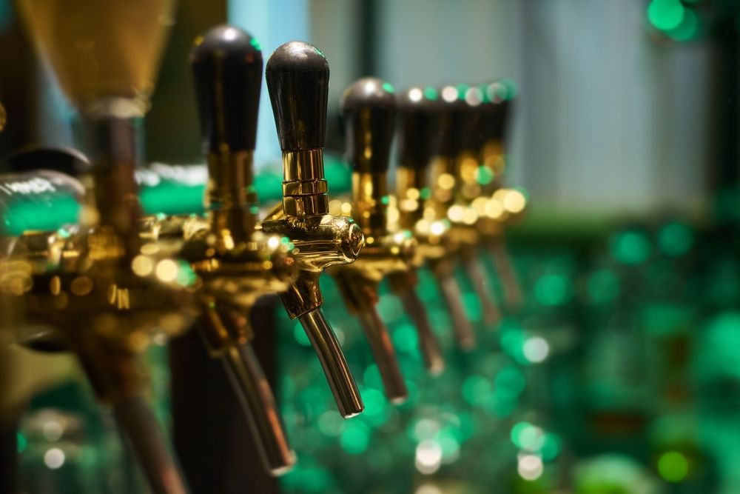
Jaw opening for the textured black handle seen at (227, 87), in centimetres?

~3.4 cm

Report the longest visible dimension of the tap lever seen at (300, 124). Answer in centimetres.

~8.5 cm

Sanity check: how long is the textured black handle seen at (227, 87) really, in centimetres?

~6.5 cm

